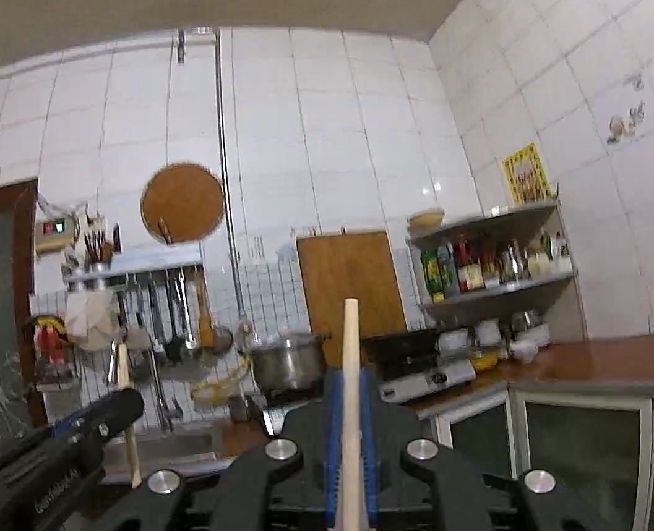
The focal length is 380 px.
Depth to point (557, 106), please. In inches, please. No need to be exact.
54 inches
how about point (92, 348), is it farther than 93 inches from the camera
no
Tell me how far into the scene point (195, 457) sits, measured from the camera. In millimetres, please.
898 millimetres
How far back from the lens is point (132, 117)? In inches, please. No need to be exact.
61 inches
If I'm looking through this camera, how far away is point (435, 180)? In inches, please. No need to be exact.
77 inches
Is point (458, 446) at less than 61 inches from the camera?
yes
